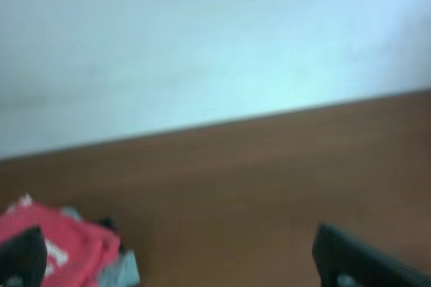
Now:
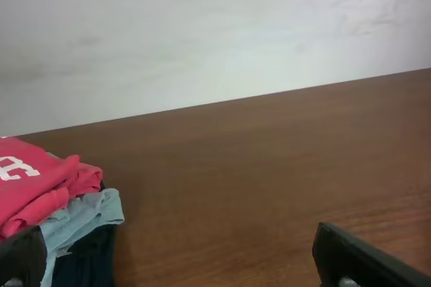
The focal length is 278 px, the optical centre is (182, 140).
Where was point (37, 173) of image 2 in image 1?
[66, 259]
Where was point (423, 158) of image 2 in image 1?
[404, 215]
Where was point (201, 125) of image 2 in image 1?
[205, 152]
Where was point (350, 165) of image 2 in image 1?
[339, 219]
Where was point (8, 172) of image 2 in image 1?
hidden
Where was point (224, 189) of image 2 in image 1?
[226, 241]
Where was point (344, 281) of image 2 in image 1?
on the gripper
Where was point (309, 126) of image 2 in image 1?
[307, 164]
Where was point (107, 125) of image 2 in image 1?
[112, 145]
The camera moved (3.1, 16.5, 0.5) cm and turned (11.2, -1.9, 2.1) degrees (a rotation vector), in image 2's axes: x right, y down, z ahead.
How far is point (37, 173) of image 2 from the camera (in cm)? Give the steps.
Match in image 1: (66, 259)
Lens distortion: small
With the camera's turn undone = (66, 259) rotated by (-11.2, 1.9, -2.1) degrees = (70, 333)
Parallax in y = 333 - 173 = 160 px
Pixels from centre = 333 - 140 = 193 px
Depth = (focal length * move down - pixels from centre * move ahead) / parallax = (278 * 16.5 - 193 * 0.5) / 160 = (4587 - 96.5) / 160 = 4490.5 / 160 = 28.1 cm
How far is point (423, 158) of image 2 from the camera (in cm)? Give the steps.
Match in image 1: (404, 215)
Lens distortion: small
With the camera's turn undone = (404, 215) rotated by (-11.2, 1.9, -2.1) degrees = (441, 271)
Parallax in y = 271 - 158 = 113 px
Pixels from centre = 271 - 140 = 131 px
Depth = (focal length * move down - pixels from centre * move ahead) / parallax = (278 * 16.5 - 131 * 0.5) / 113 = (4587 - 65.5) / 113 = 4521.5 / 113 = 40.0 cm
